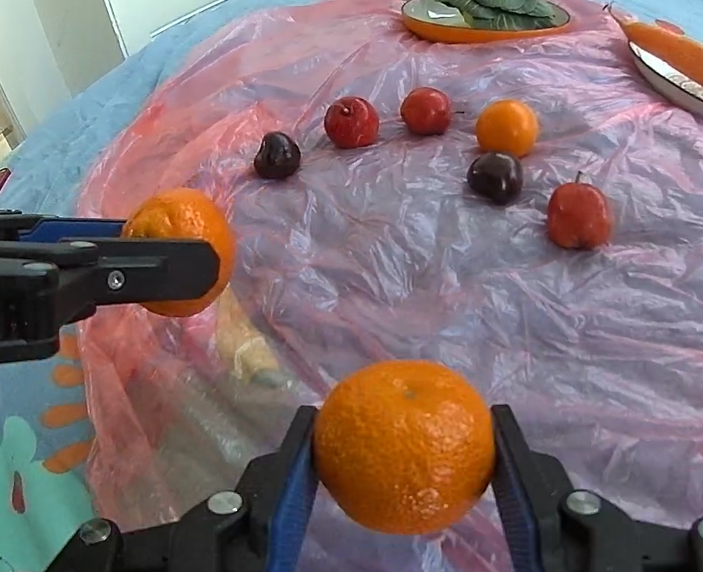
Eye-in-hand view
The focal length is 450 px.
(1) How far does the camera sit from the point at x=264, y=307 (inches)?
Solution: About 8.1in
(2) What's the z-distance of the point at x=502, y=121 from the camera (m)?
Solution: About 0.243m
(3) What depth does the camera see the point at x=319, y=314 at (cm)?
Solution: About 20.0cm
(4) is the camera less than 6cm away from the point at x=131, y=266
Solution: No
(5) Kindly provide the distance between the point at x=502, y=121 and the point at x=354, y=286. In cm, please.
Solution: About 13.5cm
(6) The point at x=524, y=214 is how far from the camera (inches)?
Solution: About 8.6in
